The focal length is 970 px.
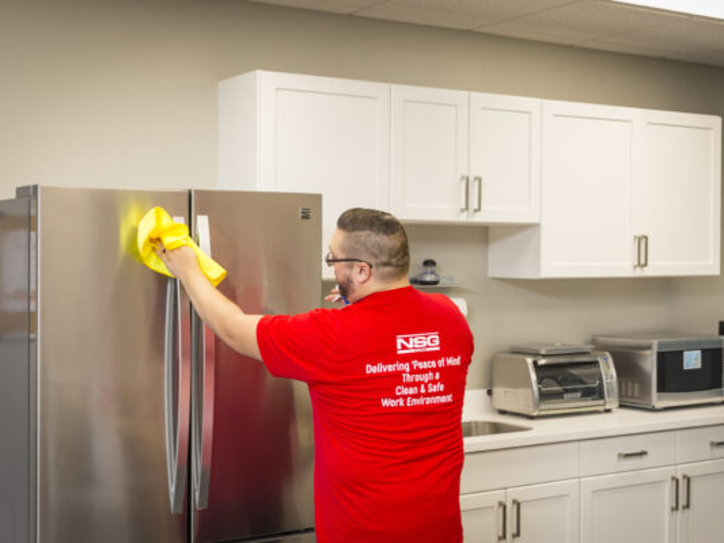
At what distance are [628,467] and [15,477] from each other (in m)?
2.39

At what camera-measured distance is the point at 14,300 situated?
2.57 metres

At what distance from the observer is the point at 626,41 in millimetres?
4403

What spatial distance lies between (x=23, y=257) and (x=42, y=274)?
0.35 feet

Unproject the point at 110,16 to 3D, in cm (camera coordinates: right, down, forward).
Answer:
(-88, -89, 342)

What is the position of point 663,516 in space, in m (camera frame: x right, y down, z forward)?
(1.25, 1.02, 4.00)

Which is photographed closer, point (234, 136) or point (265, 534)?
point (265, 534)

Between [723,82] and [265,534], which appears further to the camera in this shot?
[723,82]

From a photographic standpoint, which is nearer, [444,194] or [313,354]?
[313,354]

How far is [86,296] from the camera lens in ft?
8.20

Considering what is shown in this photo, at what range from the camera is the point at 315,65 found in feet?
12.6

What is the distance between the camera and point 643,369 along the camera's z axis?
166 inches

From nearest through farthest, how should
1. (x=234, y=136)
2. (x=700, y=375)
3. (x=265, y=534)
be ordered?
(x=265, y=534)
(x=234, y=136)
(x=700, y=375)

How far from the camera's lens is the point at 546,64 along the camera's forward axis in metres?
4.45

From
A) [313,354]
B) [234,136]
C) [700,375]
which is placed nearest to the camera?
[313,354]

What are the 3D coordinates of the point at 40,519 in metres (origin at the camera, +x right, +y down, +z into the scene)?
(-0.82, 0.63, 2.46)

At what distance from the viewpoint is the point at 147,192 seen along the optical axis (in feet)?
8.41

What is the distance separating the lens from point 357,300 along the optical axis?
238 centimetres

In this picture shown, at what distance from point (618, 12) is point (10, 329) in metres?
2.64

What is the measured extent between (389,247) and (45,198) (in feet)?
2.87

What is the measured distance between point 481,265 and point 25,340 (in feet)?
7.47

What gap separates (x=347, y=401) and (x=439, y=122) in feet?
5.65

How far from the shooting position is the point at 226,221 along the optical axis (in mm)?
2696
